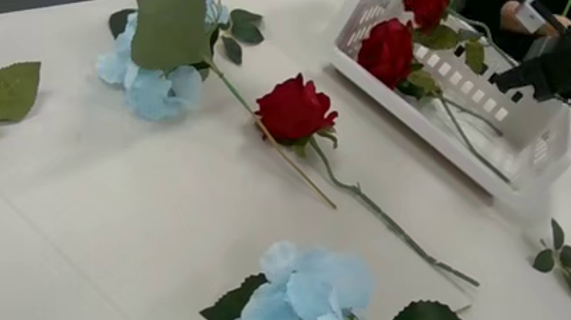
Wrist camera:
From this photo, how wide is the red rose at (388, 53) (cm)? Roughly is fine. 8 cm
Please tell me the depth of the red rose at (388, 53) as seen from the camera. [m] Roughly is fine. 0.76 m
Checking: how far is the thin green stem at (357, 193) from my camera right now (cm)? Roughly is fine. 61 cm
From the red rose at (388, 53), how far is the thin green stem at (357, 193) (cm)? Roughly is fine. 24 cm
